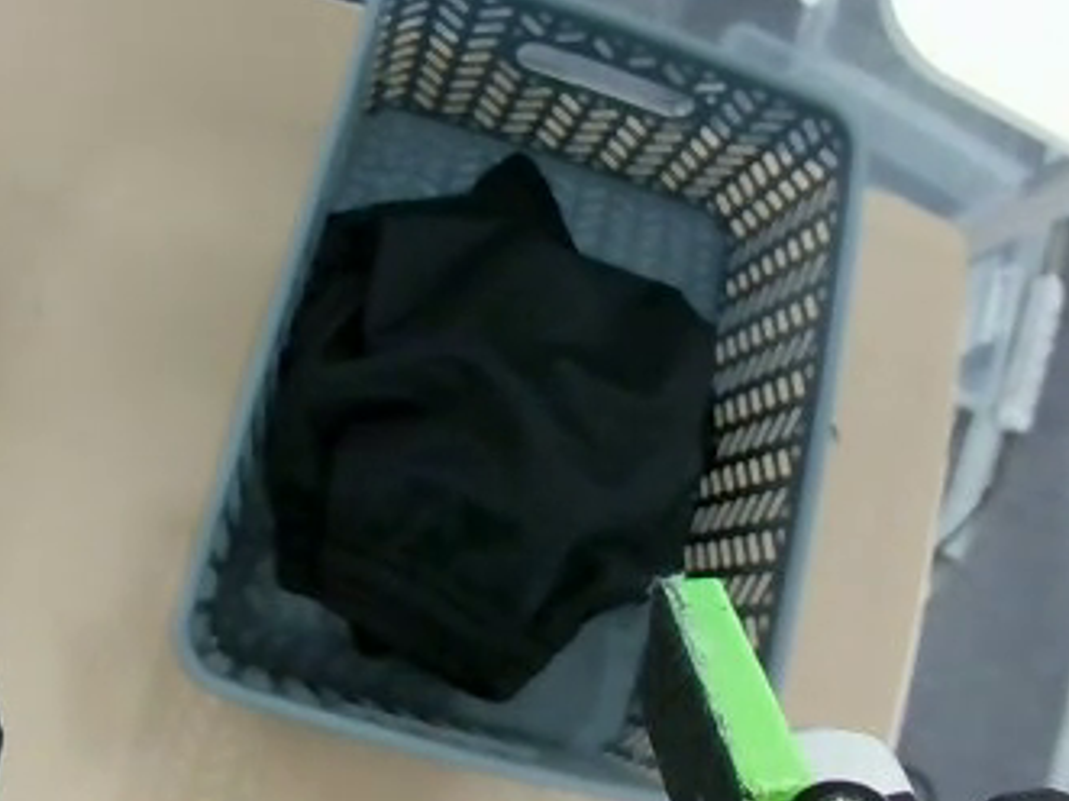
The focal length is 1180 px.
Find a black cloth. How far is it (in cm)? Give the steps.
Position in the image: (489, 405)
Opposite edges: (282, 370), (698, 477)
Size in pixels = √((698 − 282)² + (477 − 370)²) = 430 px
Actual size ≈ 16.1 cm
Distance = focal length × actual size / size in pixels = 1180 × 16.1 / 430 = 44.2 cm
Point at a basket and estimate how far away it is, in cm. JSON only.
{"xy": [699, 172], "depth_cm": 55.7}
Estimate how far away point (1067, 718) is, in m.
1.455
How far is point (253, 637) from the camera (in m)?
0.504
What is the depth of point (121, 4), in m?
0.576
